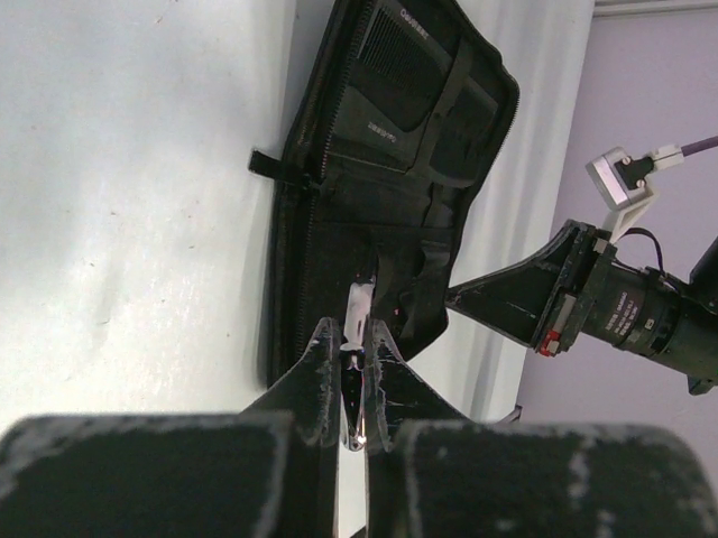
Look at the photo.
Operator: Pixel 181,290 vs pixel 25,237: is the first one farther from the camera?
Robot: yep
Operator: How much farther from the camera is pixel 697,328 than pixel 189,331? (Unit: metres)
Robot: 0.123 meters
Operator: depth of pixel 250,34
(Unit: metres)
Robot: 0.172 meters
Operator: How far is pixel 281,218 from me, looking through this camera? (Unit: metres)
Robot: 0.198 meters
